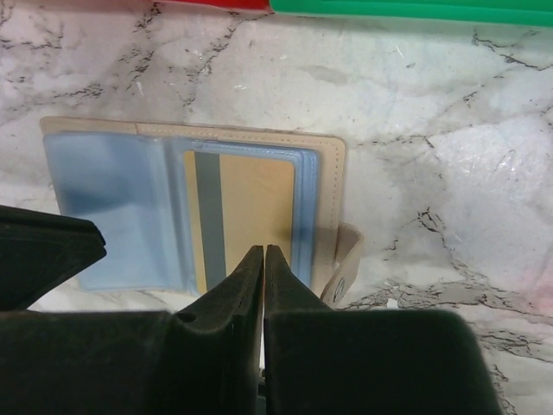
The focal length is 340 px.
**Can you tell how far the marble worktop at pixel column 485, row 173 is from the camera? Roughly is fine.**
137 millimetres.

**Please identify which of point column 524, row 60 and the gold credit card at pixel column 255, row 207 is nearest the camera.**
Point column 524, row 60.

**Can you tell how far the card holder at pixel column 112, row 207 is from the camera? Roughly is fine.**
185 millimetres.

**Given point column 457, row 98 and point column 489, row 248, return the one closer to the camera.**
Point column 457, row 98.

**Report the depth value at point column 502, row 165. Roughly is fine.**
134 millimetres.

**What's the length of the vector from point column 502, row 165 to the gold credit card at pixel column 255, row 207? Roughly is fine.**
107 millimetres.

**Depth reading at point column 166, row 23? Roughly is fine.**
145 millimetres.

